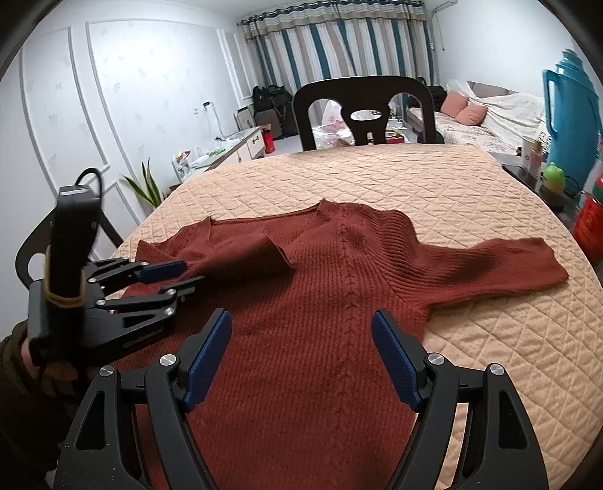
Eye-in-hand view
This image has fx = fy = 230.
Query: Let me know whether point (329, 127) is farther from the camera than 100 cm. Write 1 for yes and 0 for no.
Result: 1
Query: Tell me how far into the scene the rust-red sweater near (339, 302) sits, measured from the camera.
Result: That's 20 cm.
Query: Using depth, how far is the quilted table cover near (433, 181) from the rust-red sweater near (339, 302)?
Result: About 29 cm, straight-line.
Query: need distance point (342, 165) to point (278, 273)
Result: About 30 cm.
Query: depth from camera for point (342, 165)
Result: Its depth is about 44 cm.
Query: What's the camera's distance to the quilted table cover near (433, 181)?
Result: Close to 33 cm.
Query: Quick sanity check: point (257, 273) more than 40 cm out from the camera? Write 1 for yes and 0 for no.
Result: 0
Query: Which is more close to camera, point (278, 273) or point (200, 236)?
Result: Should be point (278, 273).
